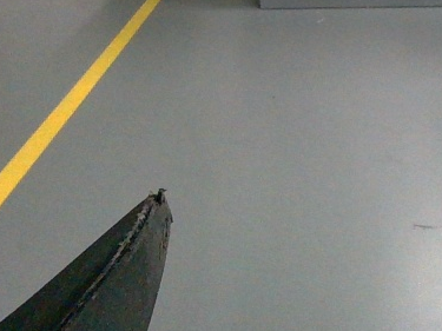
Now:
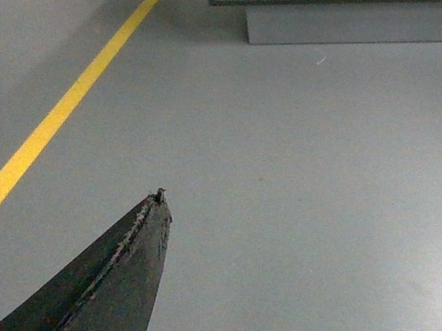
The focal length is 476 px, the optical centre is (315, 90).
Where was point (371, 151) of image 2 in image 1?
[365, 85]
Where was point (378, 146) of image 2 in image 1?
[371, 82]
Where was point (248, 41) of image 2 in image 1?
[259, 7]
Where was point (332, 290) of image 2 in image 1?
[334, 171]
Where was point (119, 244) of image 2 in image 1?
on the gripper
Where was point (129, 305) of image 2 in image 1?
on the gripper
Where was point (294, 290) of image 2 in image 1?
[305, 171]
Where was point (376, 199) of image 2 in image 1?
[368, 116]
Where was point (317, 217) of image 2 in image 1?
[322, 127]
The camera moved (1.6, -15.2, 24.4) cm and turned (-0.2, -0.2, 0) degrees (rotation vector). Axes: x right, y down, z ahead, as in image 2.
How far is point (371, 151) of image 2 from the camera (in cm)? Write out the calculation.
Same point in image 1: (365, 85)
Lens distortion: small
Without the rotation = (365, 85) rotated by (0.2, 0.2, 0) degrees = (367, 83)
Shift in y = 83 - 151 = -68 px
Pixels from centre = 83 - 90 = -7 px
Depth = (focal length × move down - pixels from centre × move ahead) / shift = (476 × (-15.2) - (-7) × 24.4) / (-68) = (-7235.2 - (-170.8)) / (-68) = -7064.4 / (-68) = 103.9 cm
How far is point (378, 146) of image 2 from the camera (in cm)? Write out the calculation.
Same point in image 1: (371, 82)
Lens distortion: small
Without the rotation = (371, 82) rotated by (0.2, 0.2, 0) degrees = (373, 80)
Shift in y = 80 - 146 = -66 px
Pixels from centre = 80 - 90 = -10 px
Depth = (focal length × move down - pixels from centre × move ahead) / shift = (476 × (-15.2) - (-10) × 24.4) / (-66) = (-7235.2 - (-244)) / (-66) = -6991.2 / (-66) = 105.9 cm
